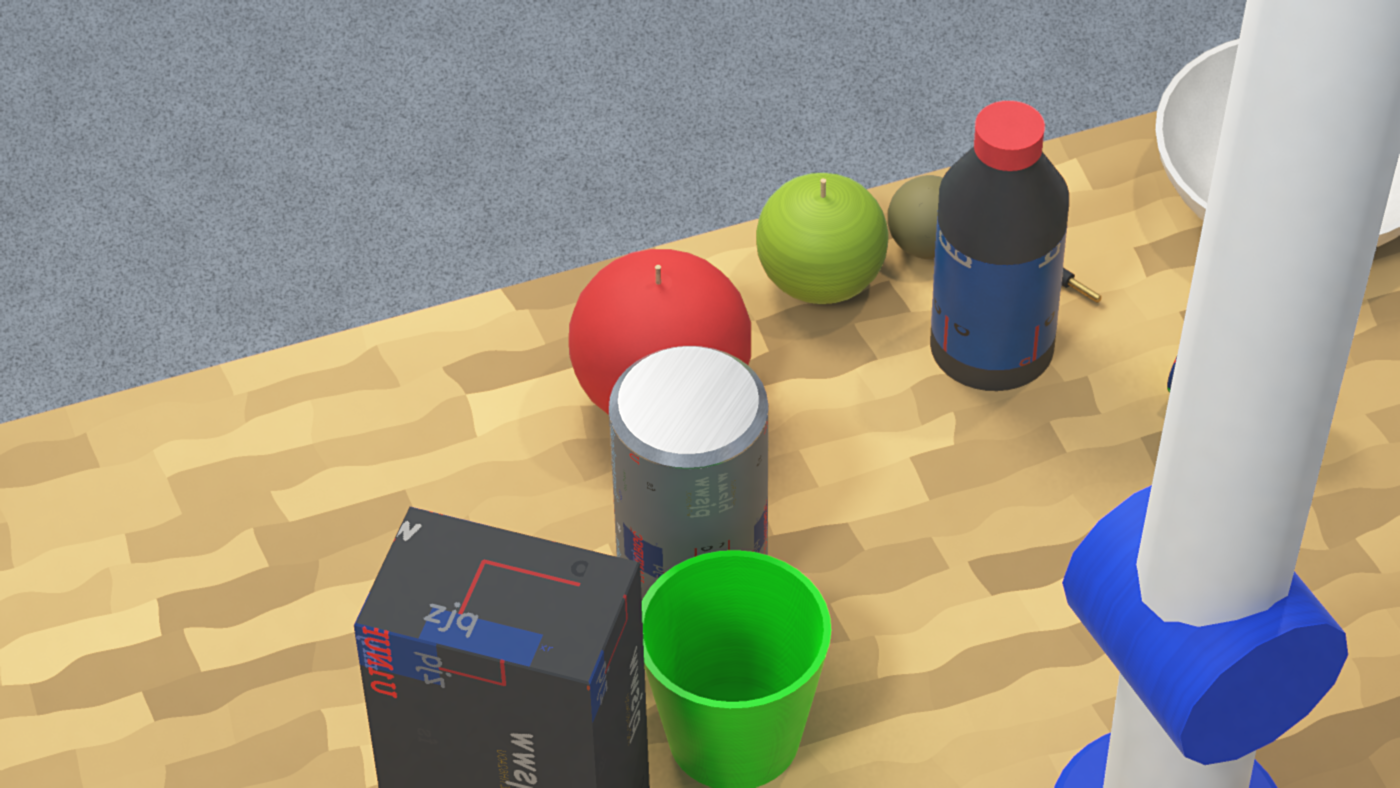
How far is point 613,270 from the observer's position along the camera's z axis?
1501 millimetres

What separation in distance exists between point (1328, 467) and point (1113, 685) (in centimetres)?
16.0

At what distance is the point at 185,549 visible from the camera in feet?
4.89

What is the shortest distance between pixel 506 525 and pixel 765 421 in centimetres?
16.9

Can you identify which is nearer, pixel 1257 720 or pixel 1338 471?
pixel 1257 720

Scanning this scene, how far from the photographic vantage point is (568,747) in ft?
4.19

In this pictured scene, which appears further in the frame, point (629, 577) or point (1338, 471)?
point (1338, 471)

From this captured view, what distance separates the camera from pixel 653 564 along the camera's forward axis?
1421 millimetres

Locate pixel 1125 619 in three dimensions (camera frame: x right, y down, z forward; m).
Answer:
(0.156, 0.083, 1.230)

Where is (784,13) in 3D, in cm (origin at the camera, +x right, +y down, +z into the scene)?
(7.8, -35.1, 308.8)

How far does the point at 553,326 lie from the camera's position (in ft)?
5.17

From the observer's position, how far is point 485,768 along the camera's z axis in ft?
4.29

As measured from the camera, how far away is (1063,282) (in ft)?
5.19

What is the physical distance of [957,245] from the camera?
1.48 meters

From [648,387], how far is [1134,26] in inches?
69.53

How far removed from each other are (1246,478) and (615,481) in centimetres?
34.4

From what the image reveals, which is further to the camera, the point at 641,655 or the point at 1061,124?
the point at 1061,124

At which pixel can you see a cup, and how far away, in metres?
[734, 655], 1.425 metres
